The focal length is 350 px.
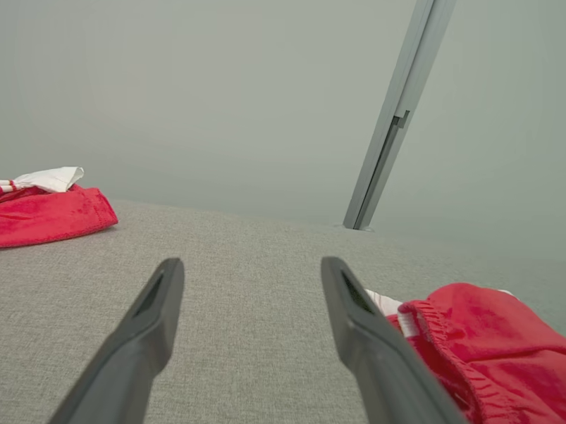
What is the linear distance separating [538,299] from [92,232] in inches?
19.18

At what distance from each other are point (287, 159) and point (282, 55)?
0.191 meters

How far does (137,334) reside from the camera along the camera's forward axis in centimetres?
7.1

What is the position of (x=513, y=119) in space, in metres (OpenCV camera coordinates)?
(0.471, -0.189, 0.747)

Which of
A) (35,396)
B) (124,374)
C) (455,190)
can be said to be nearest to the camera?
(124,374)

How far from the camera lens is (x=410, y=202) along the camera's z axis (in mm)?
812

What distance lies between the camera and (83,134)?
2.143ft

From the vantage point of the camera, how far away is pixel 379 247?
1.435 feet

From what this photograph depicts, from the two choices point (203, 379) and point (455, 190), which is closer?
point (203, 379)

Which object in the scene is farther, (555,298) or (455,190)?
(455,190)

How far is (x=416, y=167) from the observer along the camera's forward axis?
2.540 feet

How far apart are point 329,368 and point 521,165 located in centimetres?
77.2

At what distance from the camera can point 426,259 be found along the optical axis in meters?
0.433

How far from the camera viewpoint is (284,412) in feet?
0.645

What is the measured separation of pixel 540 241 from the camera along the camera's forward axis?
888mm

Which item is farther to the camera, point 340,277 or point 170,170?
point 170,170

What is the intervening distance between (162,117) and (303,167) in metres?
0.293

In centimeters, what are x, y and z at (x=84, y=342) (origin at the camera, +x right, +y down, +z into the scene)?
(-13.0, 8.6, 21.1)

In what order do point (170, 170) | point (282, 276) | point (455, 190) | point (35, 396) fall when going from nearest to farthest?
point (35, 396) < point (282, 276) < point (170, 170) < point (455, 190)

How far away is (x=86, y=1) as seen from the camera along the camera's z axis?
1.860ft

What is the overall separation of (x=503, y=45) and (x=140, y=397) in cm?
83.4

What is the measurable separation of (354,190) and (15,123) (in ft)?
2.258

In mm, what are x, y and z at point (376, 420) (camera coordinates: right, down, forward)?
(19, 41, 66)
